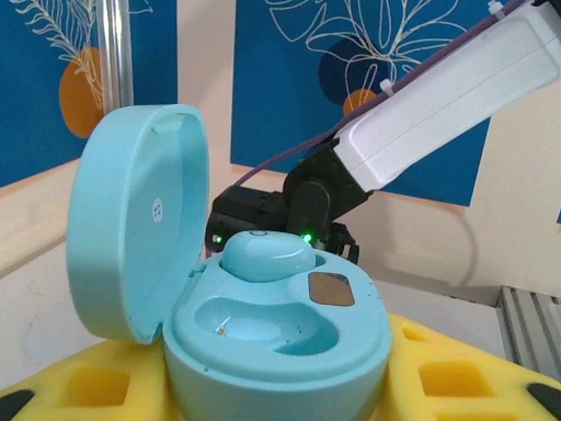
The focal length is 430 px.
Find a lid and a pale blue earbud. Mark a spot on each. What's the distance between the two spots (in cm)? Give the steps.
Lid: pixel (138, 201), depth ≈ 7.6 cm
Pale blue earbud: pixel (255, 255), depth ≈ 8.8 cm
Offset across the image ≈ 2.3 cm
Depth offset = 8.8 - 7.6 = 1.2 cm
Distance = √(offset across the image² + depth offset²) = √(2.3² + 1.2²) = 2.6 cm
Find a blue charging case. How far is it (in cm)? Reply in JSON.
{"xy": [273, 325], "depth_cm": 7.7}
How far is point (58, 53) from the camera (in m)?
0.700
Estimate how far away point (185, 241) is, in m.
0.099
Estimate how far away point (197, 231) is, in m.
0.102
